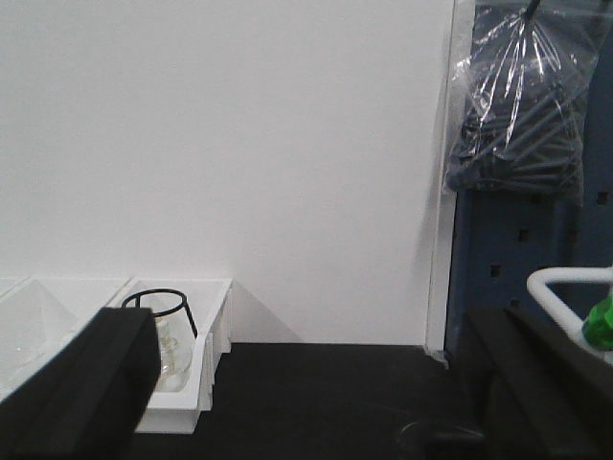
camera-to-spot at pixel 450,88 distance ... 653 mm.
camera-to-spot at pixel 438,423 distance ... 595 mm.
camera-to-spot at pixel 41,92 distance ... 683 mm.
camera-to-spot at pixel 63,325 distance ... 754 mm.
